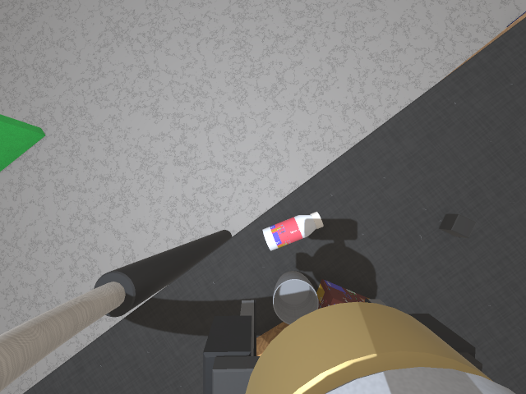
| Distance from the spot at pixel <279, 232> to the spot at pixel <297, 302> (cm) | 14.6 centimeters |
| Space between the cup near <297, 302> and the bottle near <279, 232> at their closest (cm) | 4.9 centimeters |
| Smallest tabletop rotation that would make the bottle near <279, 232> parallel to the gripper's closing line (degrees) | 22° |
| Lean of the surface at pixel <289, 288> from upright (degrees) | 90° |
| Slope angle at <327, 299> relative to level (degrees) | 90° |
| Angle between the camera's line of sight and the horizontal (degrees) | 84° |
